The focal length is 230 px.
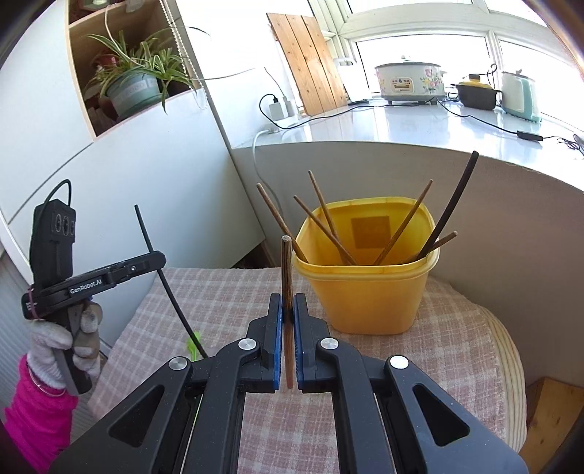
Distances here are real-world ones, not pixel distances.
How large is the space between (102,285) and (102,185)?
37.8cm

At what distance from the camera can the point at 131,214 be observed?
43.7cm

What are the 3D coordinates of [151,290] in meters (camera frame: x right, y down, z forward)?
(-0.337, 0.119, 0.476)

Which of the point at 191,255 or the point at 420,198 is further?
the point at 191,255

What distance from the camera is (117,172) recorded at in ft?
1.26

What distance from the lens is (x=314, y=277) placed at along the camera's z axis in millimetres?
197

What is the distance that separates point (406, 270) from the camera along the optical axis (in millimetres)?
160

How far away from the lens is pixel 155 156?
44.0 centimetres

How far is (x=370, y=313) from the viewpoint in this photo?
0.721ft

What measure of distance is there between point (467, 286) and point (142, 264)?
46.5 centimetres

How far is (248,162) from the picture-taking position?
1.796 feet

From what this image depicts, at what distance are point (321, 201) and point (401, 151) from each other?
0.467 feet

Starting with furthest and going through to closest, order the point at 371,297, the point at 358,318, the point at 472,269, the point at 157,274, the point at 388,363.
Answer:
1. the point at 157,274
2. the point at 472,269
3. the point at 358,318
4. the point at 371,297
5. the point at 388,363

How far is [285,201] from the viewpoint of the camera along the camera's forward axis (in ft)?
1.74

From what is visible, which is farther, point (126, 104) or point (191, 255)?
point (191, 255)

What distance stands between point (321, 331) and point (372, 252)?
228 millimetres

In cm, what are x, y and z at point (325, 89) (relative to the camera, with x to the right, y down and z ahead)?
(14.2, -57.7, 69.8)

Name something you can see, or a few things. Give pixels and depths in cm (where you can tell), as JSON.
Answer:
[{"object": "green utensil", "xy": [193, 352]}, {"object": "potted plant", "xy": [135, 84], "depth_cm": 33.3}, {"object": "yellow plastic container", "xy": [365, 291], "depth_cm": 19.1}, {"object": "brown wooden chopstick", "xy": [287, 291], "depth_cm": 11.1}]
